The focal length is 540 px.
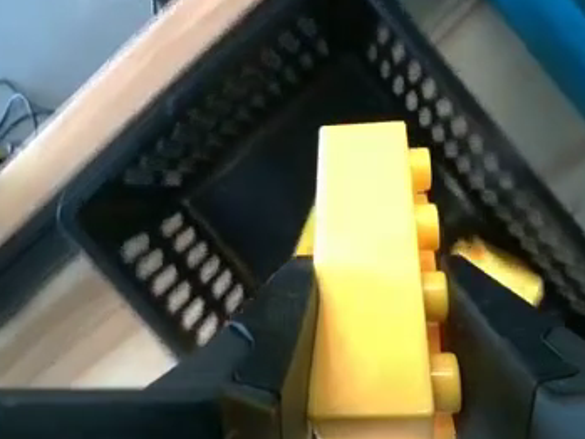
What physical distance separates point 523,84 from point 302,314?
14.7cm

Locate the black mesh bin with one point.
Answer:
(190, 247)

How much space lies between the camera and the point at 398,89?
6.86 inches

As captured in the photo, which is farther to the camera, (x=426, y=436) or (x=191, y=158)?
(x=191, y=158)

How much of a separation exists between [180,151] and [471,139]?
0.293 ft

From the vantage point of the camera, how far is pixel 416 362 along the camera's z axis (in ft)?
0.275

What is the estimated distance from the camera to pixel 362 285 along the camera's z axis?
93 millimetres

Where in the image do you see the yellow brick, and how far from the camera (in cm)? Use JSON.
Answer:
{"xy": [371, 287], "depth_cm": 9.3}

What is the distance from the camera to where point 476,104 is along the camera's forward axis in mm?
143

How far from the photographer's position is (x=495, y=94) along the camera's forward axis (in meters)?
0.188

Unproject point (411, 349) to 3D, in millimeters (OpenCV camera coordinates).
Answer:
(19, 20, 85)

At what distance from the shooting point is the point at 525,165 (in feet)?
0.466

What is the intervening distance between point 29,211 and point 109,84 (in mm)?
58

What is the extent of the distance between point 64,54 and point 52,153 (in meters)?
0.997

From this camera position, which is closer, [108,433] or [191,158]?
[108,433]

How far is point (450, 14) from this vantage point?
185mm

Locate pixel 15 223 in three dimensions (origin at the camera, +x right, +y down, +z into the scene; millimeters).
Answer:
(-105, 1, 213)

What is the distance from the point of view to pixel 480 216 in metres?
0.191

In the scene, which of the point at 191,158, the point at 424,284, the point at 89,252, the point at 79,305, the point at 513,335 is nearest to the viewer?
the point at 513,335
